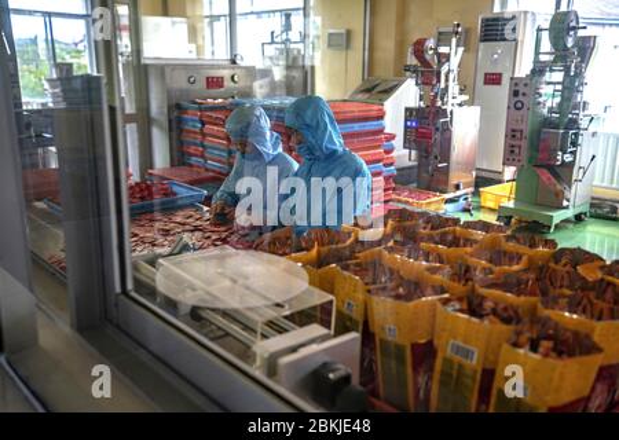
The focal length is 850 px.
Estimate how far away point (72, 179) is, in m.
3.123
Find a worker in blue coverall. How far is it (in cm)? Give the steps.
Pixel: (325, 165)
Opposite edges: (308, 96), (337, 228)
Apparent span = √((337 - 308)² + (228 - 96)²) = 135 px
Real span ≈ 69.3 cm
Depth = focal length × real span / apparent span = 850 × 69.3 / 135 = 436.3 cm
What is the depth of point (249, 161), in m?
4.745
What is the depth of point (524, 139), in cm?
642.6
